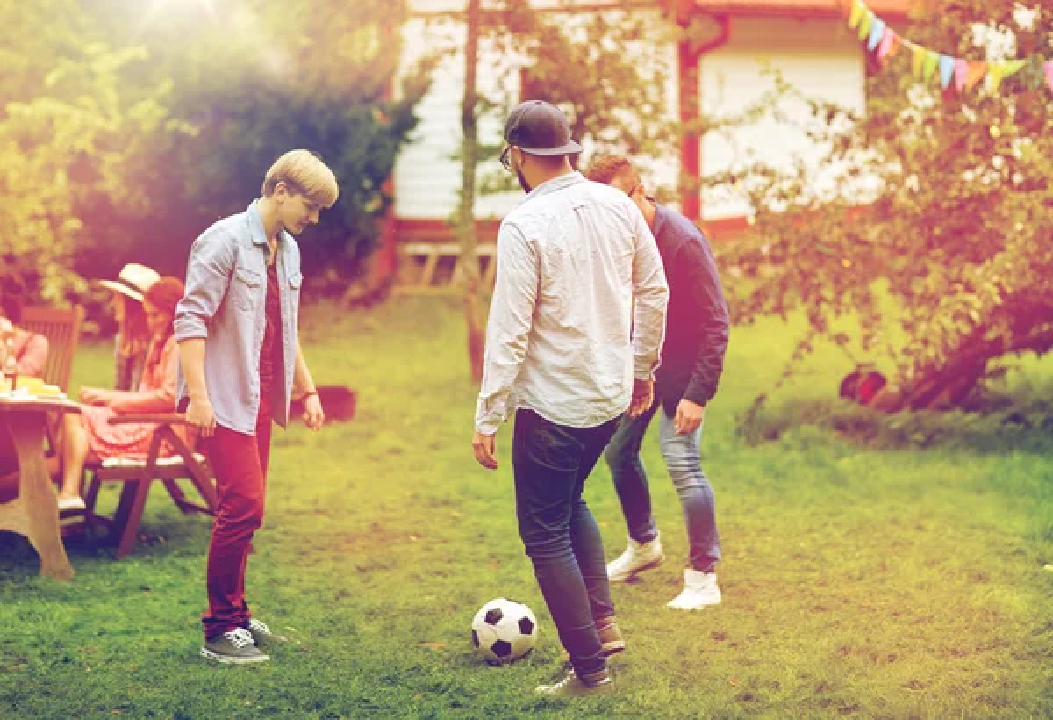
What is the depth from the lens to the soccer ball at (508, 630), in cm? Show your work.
Edges: (470, 630), (538, 630)
Real size across the view ≈ 24.0 cm
Size in pixels = 538 - 470 = 68 px
Focal length ≈ 1530 px
Distance from the camera = focal length * real size / size in pixels = 1530 * 24.0 / 68 = 540.0 cm
